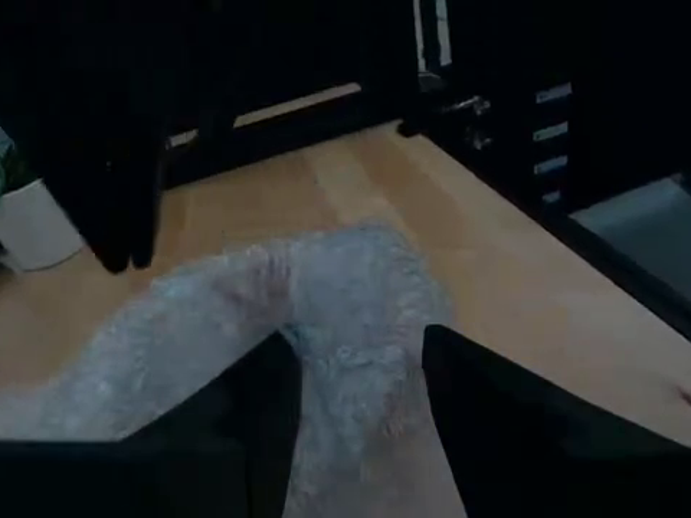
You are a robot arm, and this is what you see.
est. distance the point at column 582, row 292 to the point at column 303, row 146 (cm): 33
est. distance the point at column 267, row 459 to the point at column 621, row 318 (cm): 23
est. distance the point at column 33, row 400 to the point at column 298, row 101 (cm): 41
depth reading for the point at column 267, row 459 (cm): 7
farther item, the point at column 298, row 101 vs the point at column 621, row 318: point at column 298, row 101
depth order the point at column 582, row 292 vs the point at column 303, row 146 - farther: point at column 303, row 146
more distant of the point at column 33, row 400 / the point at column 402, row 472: point at column 33, row 400
